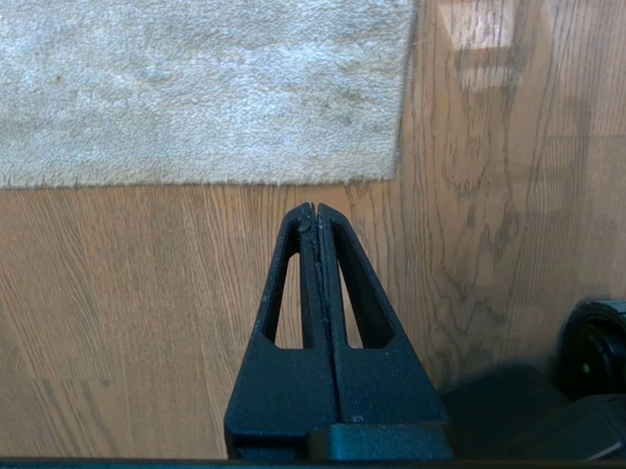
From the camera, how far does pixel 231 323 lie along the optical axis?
20.84 inches

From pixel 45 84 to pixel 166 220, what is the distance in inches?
7.17

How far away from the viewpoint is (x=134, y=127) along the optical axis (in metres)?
0.42

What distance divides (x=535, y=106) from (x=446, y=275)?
200 millimetres

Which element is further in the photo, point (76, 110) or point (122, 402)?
point (122, 402)

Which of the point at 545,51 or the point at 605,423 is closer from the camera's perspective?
the point at 605,423

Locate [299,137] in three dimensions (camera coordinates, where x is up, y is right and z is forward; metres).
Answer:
(0.096, -0.014, 0.419)

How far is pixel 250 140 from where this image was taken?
42.4 centimetres

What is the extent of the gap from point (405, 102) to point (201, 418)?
0.50 m

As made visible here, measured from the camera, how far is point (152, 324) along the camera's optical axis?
52.9cm

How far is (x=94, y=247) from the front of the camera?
0.48 metres

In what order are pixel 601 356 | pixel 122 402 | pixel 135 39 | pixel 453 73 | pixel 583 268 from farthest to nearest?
pixel 122 402
pixel 583 268
pixel 601 356
pixel 453 73
pixel 135 39

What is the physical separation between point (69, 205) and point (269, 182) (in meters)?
0.24

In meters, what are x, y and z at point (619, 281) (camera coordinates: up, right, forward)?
(-0.055, 0.354, 0.517)

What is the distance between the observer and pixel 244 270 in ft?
1.64

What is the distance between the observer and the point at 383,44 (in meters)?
0.40

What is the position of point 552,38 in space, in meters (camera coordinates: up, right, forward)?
(0.182, 0.221, 0.413)

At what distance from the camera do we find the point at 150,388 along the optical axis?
0.57 m

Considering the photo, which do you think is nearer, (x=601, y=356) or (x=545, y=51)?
(x=545, y=51)

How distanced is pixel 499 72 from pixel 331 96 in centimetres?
16.4

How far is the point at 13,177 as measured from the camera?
440 millimetres

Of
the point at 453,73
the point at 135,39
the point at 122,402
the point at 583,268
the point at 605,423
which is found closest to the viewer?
the point at 605,423

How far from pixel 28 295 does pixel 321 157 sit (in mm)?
413
